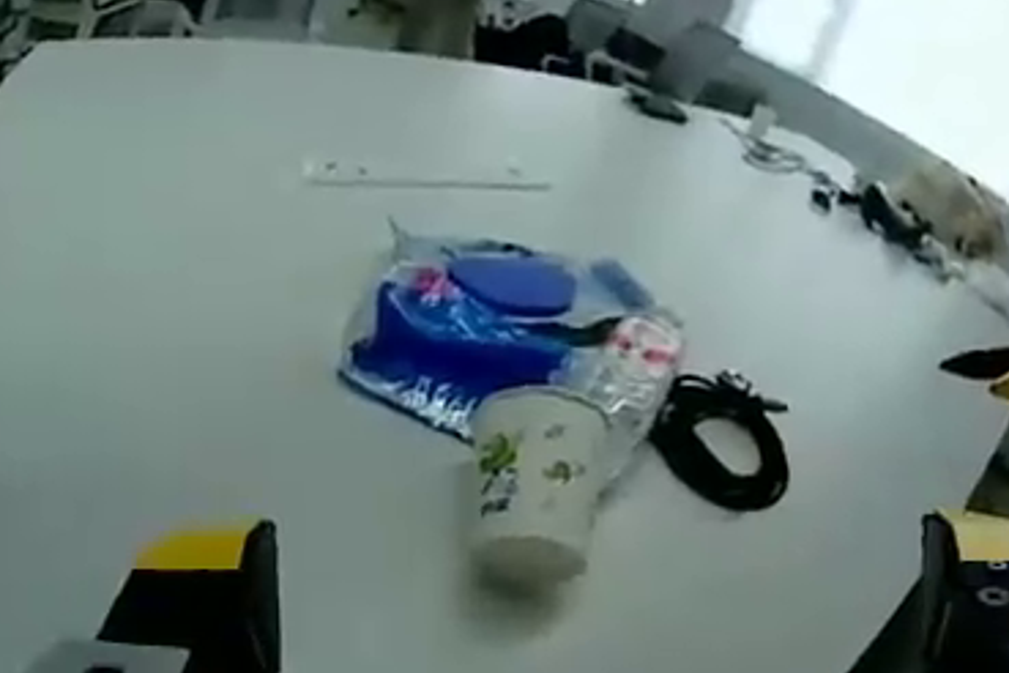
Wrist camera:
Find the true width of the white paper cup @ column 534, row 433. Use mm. Maybe 56 millimetres.
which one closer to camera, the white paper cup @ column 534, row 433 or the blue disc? Looks like the white paper cup.
